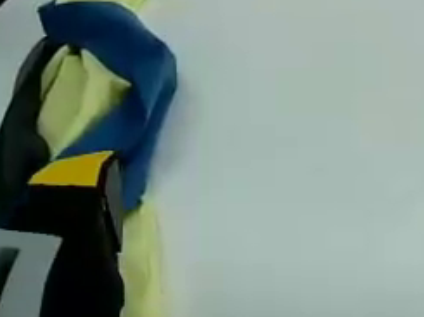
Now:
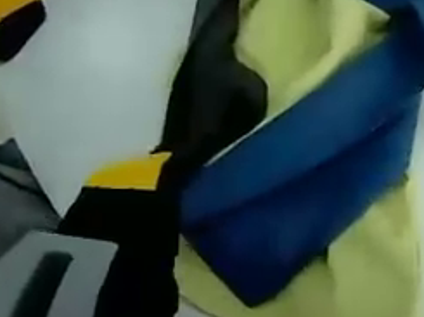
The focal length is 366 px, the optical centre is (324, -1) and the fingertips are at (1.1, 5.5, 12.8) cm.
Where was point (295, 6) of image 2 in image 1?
[73, 85]
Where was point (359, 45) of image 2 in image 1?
[103, 109]
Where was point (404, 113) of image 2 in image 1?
[132, 156]
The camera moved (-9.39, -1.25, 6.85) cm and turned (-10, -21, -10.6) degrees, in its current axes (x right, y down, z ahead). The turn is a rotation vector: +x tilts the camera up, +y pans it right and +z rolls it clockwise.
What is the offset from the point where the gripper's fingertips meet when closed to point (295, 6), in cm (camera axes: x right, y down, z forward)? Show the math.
Same point in image 1: (73, 85)
Lens distortion: too large to triangulate
Depth by eye ≈ 26.8 cm
Right of the camera = (x − centre x) × depth ÷ focal length = (295 − 324) × 26.8 ÷ 366 = -2.1 cm
Down from the camera = (y − centre y) × depth ÷ focal length = (6 − (-1)) × 26.8 ÷ 366 = 0.5 cm
Offset = (right, down, depth) − fingertips = (-2.1, 0.5, 26.8) − (1.1, 5.5, 12.8) = (-3.2, -5.0, 14.0) cm
Would closing now pinch that exact spot? no
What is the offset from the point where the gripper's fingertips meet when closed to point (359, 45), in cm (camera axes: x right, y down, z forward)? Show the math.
Same point in image 1: (103, 109)
Lens distortion: too large to triangulate
Depth by eye ≈ 19.7 cm
Right of the camera = (x − centre x) × depth ÷ focal length = (359 − 324) × 19.7 ÷ 366 = 1.9 cm
Down from the camera = (y − centre y) × depth ÷ focal length = (45 − (-1)) × 19.7 ÷ 366 = 2.5 cm
Offset = (right, down, depth) − fingertips = (1.9, 2.5, 19.7) − (1.1, 5.5, 12.8) = (0.8, -3.0, 6.9) cm
Would closing now pinch that exact spot? no
